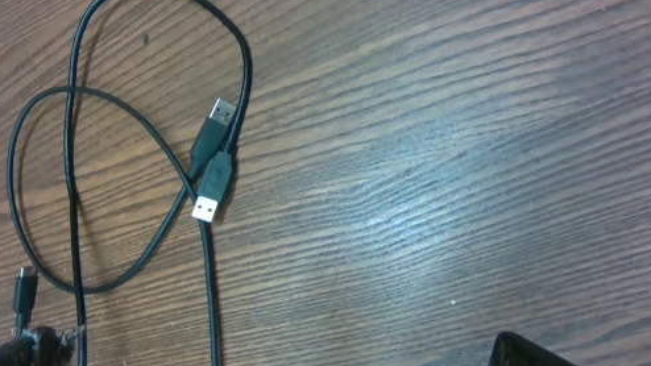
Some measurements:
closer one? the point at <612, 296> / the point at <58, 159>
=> The point at <612, 296>.
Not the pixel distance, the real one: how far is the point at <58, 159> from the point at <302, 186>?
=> 18.3 cm.
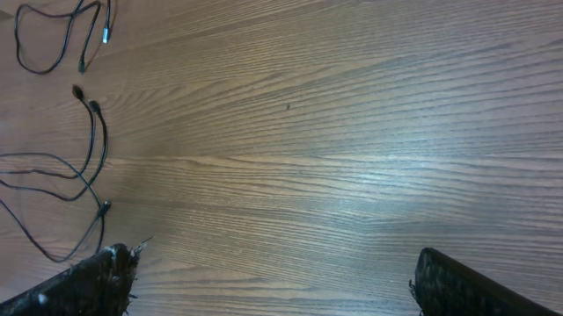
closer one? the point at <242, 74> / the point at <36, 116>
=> The point at <242, 74>.
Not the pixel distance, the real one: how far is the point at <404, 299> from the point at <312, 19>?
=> 37.0 cm.
